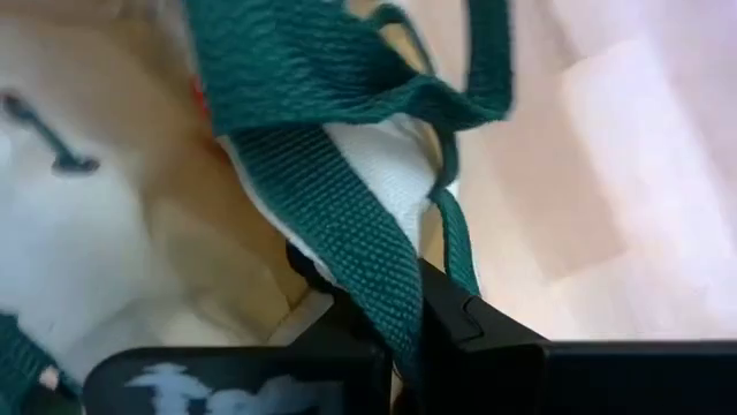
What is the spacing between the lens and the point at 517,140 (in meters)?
0.192

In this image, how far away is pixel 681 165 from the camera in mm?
183

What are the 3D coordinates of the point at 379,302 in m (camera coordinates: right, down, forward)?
(0.002, 0.019, 0.071)

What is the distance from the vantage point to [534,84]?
0.187m

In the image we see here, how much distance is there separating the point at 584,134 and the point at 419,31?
0.098m

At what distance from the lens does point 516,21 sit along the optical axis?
0.183 m

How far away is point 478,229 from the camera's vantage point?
199mm

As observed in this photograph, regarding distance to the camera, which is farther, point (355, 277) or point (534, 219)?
point (534, 219)

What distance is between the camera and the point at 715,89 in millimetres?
176

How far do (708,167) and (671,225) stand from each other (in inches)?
1.26

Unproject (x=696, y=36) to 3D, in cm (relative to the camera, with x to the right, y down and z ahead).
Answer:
(15.4, -7.9, 17.4)

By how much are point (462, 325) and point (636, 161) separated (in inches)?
6.92

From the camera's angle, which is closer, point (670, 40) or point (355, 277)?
point (355, 277)

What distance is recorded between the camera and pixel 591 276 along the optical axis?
19.8cm

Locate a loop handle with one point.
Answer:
(344, 80)

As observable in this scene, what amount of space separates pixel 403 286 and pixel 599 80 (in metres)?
0.170

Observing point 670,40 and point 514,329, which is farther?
point 670,40

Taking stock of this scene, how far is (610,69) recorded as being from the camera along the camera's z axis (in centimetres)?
18.1
